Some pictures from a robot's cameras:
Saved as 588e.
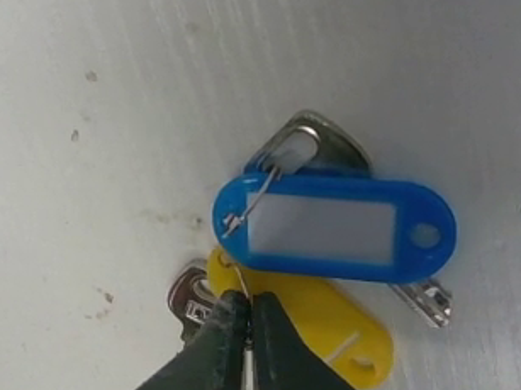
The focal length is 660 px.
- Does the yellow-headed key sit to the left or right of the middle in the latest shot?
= right
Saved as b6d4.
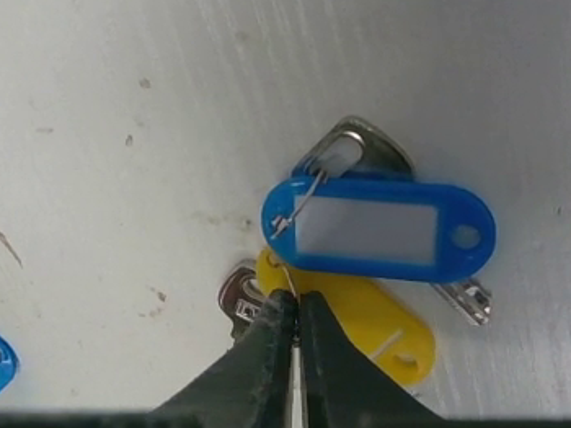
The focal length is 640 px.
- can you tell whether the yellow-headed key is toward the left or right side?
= right
